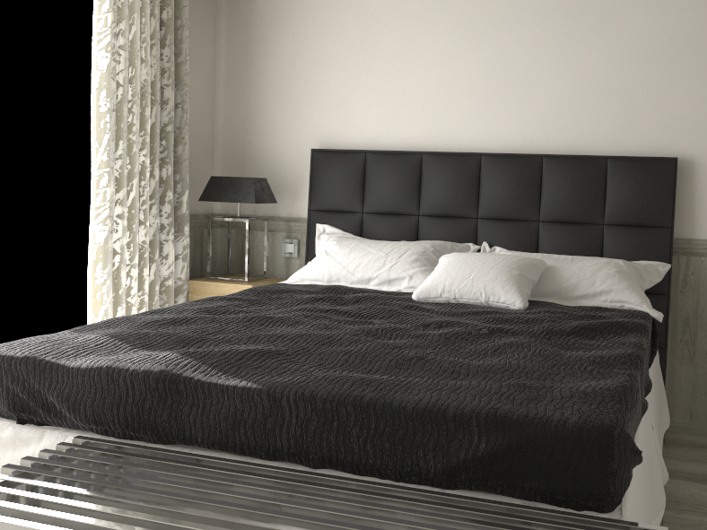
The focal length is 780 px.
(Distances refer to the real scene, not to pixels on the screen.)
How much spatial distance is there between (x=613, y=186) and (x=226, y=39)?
2946mm

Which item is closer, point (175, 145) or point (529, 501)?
point (529, 501)

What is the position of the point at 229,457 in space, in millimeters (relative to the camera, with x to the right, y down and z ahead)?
(-385, 603, 2536)

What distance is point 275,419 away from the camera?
2439 millimetres

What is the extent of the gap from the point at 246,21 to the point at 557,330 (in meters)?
3.48

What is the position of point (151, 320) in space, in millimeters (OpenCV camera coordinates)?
(-836, 229, 3387)

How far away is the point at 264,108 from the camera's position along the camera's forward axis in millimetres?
5638

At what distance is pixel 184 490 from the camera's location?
2.23m

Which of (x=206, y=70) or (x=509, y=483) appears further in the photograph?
(x=206, y=70)

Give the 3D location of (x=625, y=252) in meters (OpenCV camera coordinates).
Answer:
(1.63, -0.07, 4.58)

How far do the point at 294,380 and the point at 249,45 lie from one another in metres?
3.73

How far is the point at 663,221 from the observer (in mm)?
4513

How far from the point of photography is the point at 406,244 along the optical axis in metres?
4.80

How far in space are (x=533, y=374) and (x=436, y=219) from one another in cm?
255

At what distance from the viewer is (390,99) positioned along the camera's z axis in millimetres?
5256

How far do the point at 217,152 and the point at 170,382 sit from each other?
11.4ft

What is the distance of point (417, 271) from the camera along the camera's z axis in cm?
457

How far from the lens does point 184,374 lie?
102 inches

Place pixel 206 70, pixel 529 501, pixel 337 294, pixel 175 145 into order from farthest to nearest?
pixel 206 70 > pixel 175 145 > pixel 337 294 > pixel 529 501

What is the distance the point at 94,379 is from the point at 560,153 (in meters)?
3.23

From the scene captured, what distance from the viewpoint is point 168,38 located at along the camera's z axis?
5.02 m

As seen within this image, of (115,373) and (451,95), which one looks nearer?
(115,373)

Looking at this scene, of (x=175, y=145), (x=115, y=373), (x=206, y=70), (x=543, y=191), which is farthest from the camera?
(x=206, y=70)
